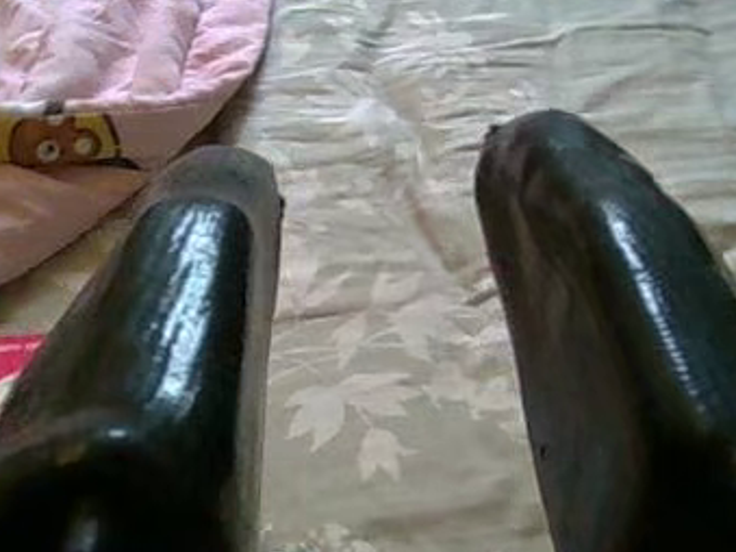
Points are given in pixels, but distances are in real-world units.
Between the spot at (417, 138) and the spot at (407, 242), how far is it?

Approximately 9.9 centimeters

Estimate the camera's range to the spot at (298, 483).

Approximately 42.5 centimeters

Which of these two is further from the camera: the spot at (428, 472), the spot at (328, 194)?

The spot at (328, 194)

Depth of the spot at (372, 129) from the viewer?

Approximately 60.2 centimeters

